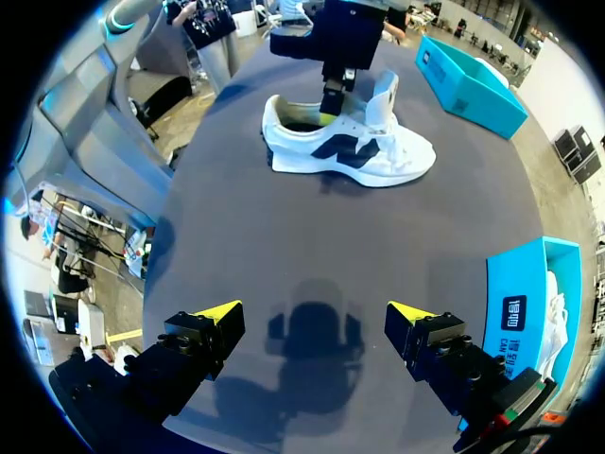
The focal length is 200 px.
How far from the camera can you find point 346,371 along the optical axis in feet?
0.760

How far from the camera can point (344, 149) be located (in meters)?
0.266

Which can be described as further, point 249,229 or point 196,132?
point 196,132

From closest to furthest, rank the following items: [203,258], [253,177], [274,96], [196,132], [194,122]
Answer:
1. [274,96]
2. [203,258]
3. [253,177]
4. [196,132]
5. [194,122]

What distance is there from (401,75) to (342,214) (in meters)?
0.550

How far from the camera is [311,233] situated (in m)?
0.294

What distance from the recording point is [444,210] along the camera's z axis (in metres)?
0.300

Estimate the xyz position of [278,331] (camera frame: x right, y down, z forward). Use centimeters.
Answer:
(-5.2, 13.9, 25.2)

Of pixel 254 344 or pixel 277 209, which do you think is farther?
pixel 277 209

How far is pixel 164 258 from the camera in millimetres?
286

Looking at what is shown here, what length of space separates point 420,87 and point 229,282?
27.63 inches

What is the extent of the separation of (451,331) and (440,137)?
0.453 meters

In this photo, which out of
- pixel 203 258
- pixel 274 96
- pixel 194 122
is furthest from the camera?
pixel 194 122

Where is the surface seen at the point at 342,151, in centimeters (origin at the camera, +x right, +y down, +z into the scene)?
(3.9, -11.6, 26.8)

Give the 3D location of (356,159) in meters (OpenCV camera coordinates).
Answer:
(0.061, -0.109, 0.276)

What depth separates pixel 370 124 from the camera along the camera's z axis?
23.0 centimetres

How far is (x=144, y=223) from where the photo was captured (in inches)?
24.20

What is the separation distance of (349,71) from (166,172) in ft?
2.495

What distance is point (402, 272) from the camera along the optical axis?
272 mm

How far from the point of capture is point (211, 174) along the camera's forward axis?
13.16 inches

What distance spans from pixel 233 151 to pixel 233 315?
1.143 ft

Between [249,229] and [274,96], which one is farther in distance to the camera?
[249,229]

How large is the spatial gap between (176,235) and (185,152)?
203 millimetres
